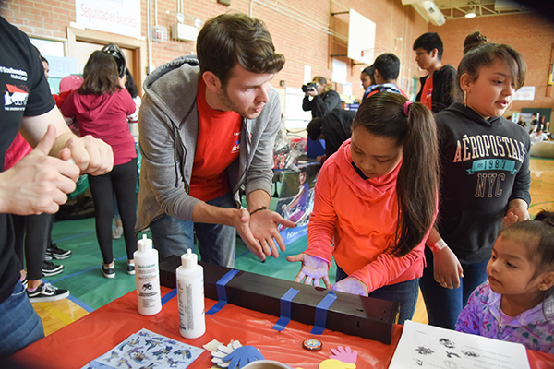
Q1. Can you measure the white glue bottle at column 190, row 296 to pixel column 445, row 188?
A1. About 37.7 in apart.

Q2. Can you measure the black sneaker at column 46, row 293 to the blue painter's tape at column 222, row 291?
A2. About 60.6 in apart.

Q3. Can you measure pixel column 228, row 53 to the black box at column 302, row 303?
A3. About 27.7 in apart.

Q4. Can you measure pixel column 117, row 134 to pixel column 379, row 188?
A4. About 68.3 in apart.

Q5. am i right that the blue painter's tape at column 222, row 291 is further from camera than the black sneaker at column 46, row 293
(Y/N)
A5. N

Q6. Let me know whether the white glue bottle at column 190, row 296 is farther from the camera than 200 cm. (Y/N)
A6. N

